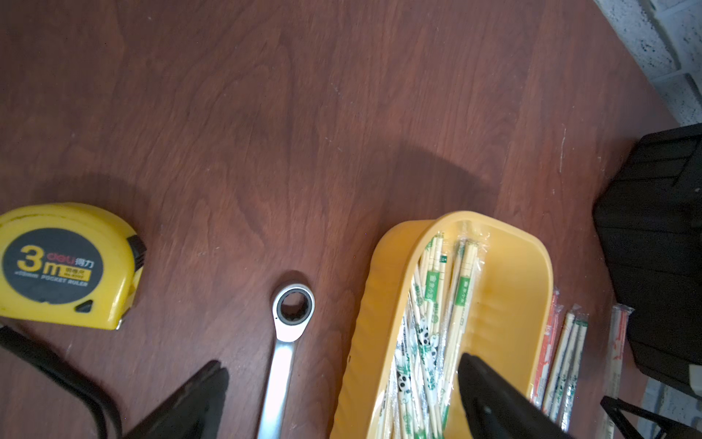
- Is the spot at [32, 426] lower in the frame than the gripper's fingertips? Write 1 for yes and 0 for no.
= 1
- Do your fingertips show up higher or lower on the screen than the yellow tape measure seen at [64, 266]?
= lower
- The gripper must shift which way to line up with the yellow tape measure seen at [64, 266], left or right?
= left
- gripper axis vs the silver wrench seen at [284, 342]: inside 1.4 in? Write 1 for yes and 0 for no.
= 0
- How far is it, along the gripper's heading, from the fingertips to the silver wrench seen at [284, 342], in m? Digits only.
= 0.063
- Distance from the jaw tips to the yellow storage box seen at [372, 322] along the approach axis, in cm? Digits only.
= 6.7
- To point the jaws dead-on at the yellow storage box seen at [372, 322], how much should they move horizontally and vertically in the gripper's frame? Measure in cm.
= right by 1.8; down by 5.4
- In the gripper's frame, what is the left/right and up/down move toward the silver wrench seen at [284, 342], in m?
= left by 0.047; down by 0.069
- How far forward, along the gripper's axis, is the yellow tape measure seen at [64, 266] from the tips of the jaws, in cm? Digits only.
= 3.2
